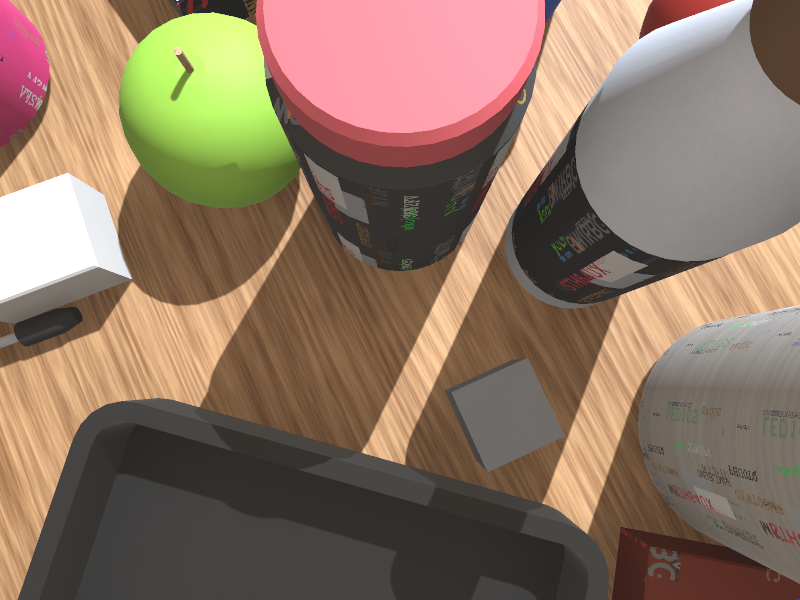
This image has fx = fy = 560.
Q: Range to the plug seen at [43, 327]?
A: 222 millimeters.
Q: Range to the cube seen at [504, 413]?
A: 198 millimeters.
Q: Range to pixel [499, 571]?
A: 216 millimeters.
